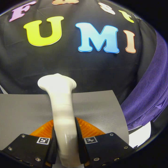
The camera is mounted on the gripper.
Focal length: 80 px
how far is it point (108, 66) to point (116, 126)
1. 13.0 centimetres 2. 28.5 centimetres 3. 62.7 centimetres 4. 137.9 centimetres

3. 62.7 centimetres

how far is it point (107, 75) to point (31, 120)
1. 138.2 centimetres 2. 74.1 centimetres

2. 74.1 centimetres

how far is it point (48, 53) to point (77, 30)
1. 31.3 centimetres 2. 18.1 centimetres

1. 31.3 centimetres

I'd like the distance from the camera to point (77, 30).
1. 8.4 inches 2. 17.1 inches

2. 17.1 inches

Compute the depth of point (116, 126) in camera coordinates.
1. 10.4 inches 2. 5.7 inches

2. 5.7 inches

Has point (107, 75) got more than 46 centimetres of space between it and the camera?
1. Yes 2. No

1. Yes

